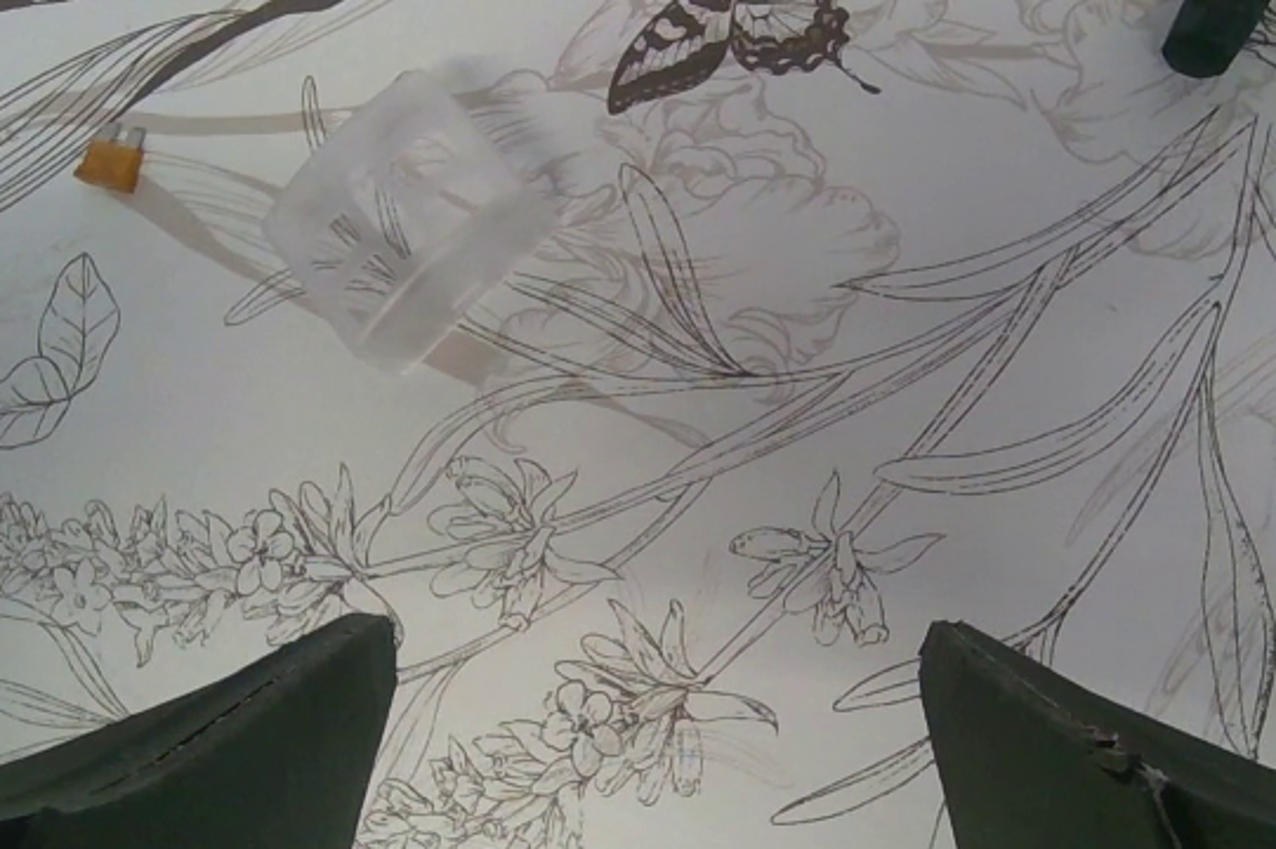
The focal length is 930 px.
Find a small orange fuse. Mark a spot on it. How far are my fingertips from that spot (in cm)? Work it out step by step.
Where the fingertips would meet: pixel (634, 641), depth ~ 14.9 cm
Small orange fuse: pixel (114, 156), depth ~ 26.9 cm
Ahead = object depth - fingertip depth = 26.9 - 14.9 = 12.0 cm
Right of the fingertips ~ -15.8 cm
Down from the fingertips ~ -12.7 cm
Total distance = sqrt(ahead**2 + right**2 + down**2) = sqrt(12.0**2 + (-15.8)**2 + (-12.7)**2) = 23.6 cm
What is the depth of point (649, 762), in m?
0.22
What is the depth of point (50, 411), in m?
0.27
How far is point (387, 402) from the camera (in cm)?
24.2
